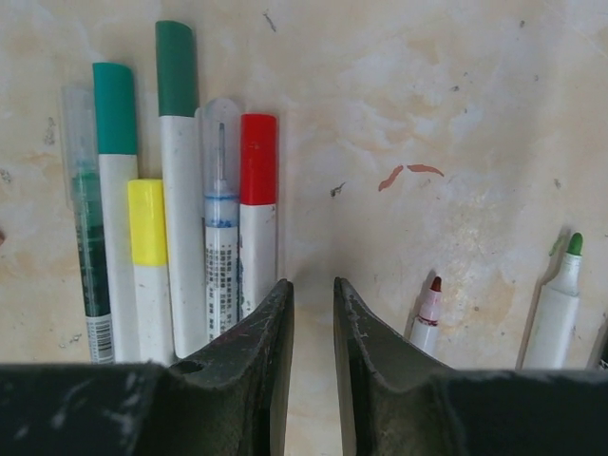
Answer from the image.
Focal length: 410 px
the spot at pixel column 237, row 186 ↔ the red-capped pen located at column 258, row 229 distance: 1.7 cm
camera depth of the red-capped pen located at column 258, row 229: 14.6 cm
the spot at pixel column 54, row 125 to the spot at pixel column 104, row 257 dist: 5.2 cm
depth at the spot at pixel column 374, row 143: 14.3 cm
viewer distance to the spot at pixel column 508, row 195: 14.0 cm
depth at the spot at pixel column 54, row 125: 15.6 cm
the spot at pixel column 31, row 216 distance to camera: 16.3 cm
